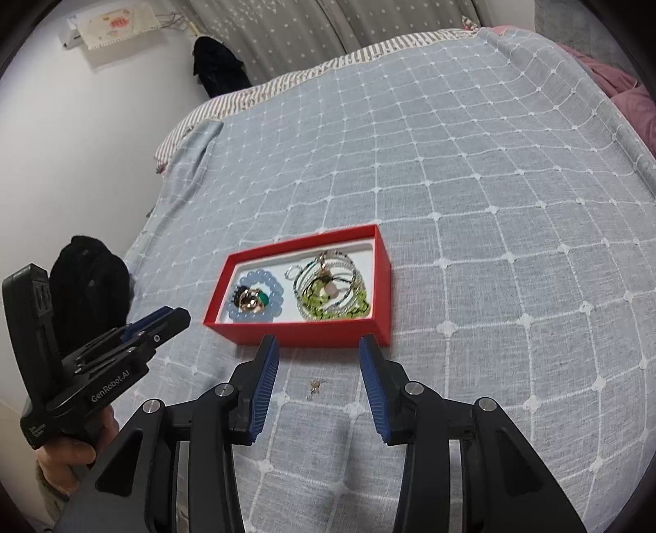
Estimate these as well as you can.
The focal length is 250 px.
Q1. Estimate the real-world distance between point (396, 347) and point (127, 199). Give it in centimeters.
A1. 196.3 centimeters.

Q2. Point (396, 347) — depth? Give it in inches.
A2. 7.9 inches.

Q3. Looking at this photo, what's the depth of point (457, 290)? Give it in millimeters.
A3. 204 millimeters.

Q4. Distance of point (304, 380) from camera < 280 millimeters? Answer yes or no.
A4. Yes.

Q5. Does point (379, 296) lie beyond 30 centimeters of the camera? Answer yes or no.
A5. No.

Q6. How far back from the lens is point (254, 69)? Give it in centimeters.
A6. 181.6 centimeters.

